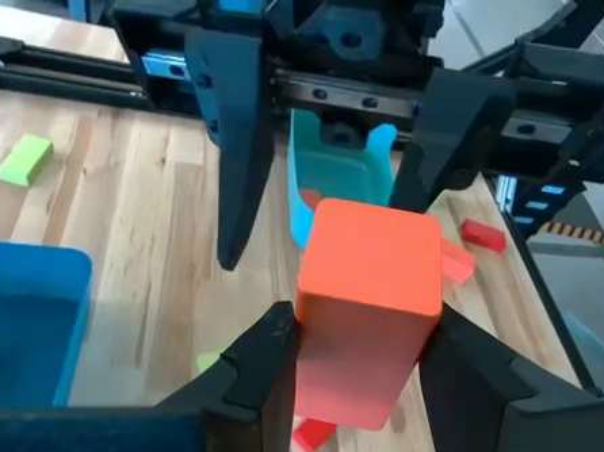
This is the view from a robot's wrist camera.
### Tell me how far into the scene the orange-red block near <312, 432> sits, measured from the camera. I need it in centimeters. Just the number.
38.3

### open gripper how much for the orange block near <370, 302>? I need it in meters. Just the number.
0.028

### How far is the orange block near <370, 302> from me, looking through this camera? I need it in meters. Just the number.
0.088

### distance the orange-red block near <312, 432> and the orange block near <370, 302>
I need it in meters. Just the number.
0.331

